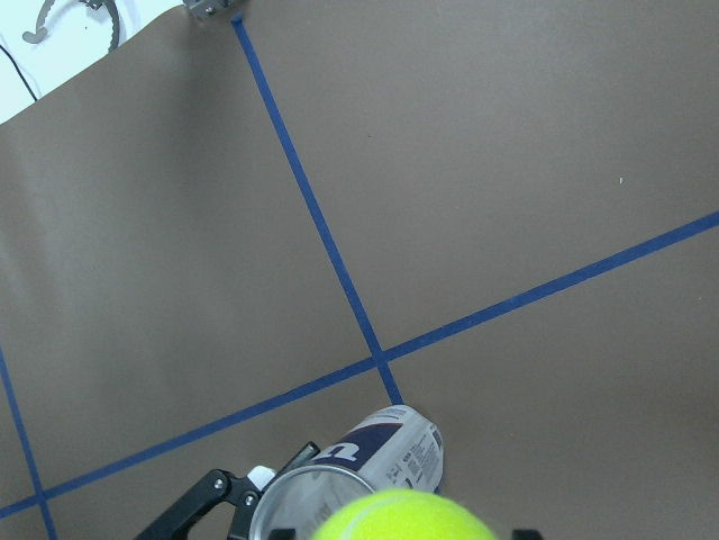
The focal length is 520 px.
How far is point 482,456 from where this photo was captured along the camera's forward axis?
431 mm

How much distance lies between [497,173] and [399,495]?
0.343m

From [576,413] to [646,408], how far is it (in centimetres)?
5.1

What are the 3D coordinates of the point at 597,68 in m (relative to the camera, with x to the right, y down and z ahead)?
(0.193, -0.163, 0.421)

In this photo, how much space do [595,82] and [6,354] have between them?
64.9 centimetres

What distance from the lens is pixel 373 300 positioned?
0.462 metres

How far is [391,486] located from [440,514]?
0.134 meters

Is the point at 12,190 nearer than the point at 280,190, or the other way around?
the point at 280,190

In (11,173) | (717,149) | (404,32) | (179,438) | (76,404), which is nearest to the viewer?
(717,149)

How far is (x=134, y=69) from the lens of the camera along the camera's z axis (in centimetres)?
53.9

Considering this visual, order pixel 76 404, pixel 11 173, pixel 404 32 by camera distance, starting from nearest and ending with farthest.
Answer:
1. pixel 404 32
2. pixel 76 404
3. pixel 11 173

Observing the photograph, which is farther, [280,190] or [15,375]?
[15,375]

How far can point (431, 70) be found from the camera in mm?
457

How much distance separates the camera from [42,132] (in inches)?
22.37

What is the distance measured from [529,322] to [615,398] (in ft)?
0.283

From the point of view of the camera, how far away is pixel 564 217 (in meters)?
0.422

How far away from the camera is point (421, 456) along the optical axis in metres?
0.334

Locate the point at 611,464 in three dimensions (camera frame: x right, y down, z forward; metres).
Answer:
(0.197, 0.153, 0.405)

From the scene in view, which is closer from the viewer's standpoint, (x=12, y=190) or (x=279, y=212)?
(x=279, y=212)

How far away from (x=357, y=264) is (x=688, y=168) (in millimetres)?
275

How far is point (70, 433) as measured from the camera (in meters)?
0.542

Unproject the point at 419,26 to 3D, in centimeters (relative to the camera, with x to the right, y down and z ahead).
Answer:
(5.3, -21.5, 46.1)

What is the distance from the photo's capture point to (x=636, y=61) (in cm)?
41.3
